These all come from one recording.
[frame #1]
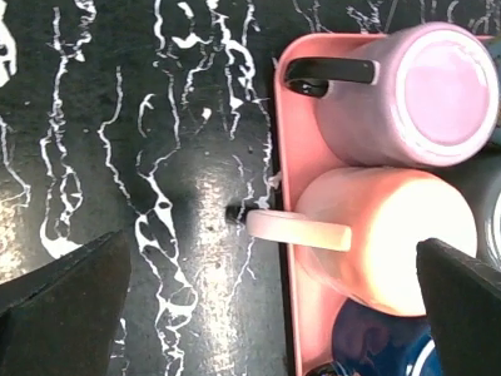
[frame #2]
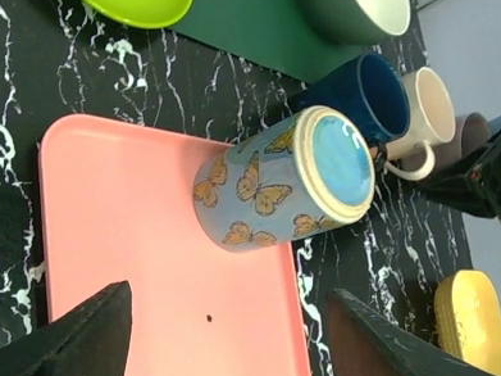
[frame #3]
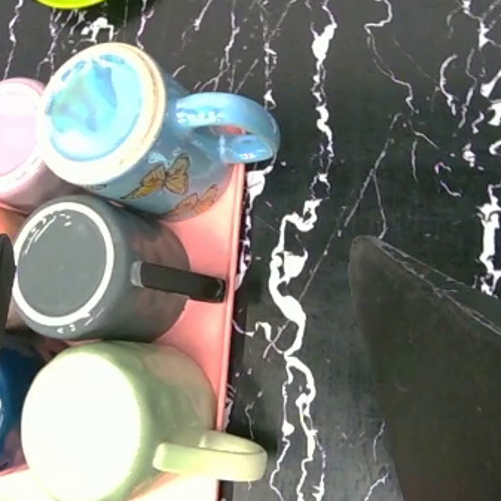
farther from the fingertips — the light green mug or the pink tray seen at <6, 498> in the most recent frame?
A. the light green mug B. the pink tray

B

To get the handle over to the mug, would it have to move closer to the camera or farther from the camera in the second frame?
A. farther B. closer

B

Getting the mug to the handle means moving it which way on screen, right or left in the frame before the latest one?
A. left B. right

B

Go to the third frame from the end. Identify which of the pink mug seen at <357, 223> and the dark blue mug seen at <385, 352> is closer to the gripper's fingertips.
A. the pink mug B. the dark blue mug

A

